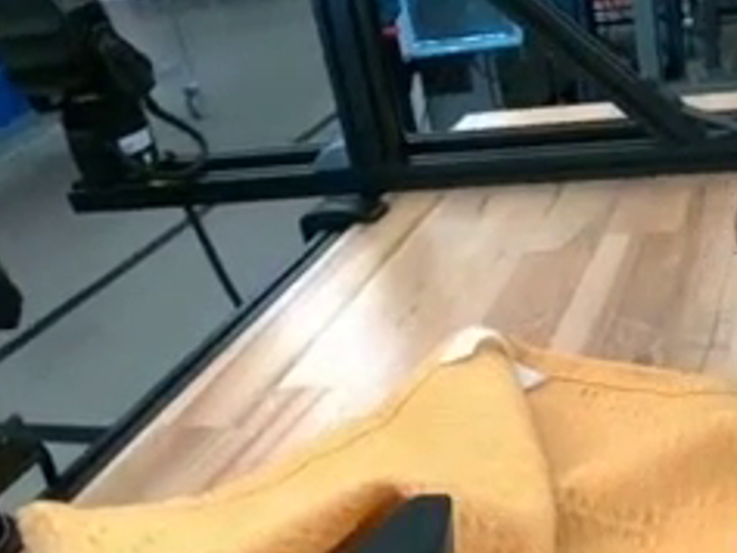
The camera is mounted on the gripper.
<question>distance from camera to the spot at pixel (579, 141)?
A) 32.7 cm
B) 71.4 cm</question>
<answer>B)</answer>
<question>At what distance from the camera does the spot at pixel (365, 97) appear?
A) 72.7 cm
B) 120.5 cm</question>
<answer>A)</answer>
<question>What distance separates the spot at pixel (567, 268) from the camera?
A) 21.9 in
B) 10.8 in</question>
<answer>A)</answer>
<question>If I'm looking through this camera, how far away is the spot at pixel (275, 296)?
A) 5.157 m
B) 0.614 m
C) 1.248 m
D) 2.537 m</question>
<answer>B)</answer>
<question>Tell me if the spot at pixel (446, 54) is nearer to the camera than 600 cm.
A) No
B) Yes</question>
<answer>B)</answer>
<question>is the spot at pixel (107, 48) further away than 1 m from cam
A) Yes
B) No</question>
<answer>B)</answer>
